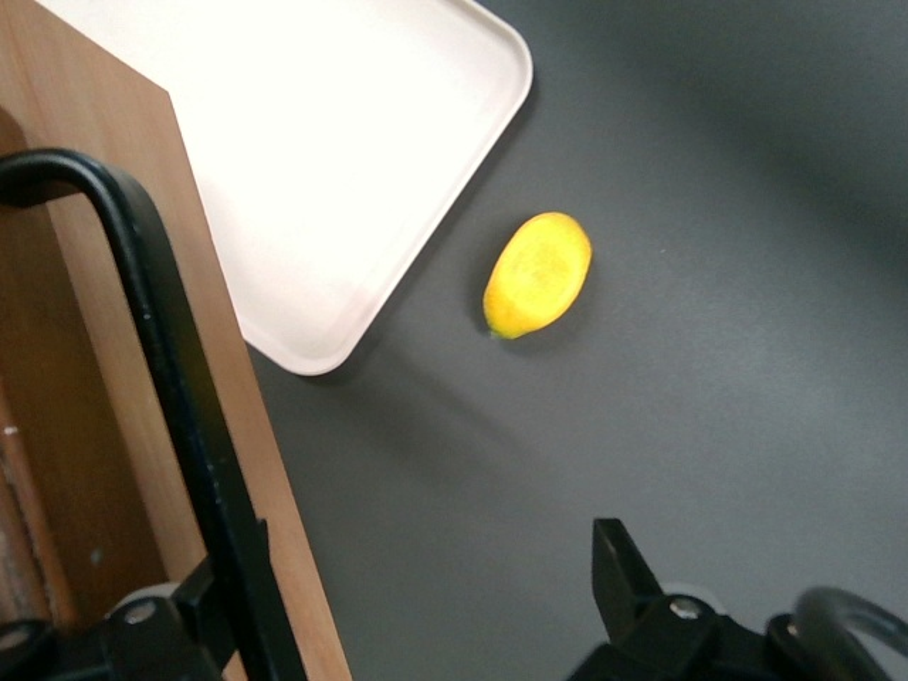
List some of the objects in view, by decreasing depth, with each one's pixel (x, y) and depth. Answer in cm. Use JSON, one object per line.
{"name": "white tray", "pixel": [327, 141], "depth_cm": 36.7}
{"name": "yellow lemon", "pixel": [541, 271], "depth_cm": 33.1}
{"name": "wooden drawer", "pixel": [95, 510], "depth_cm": 12.1}

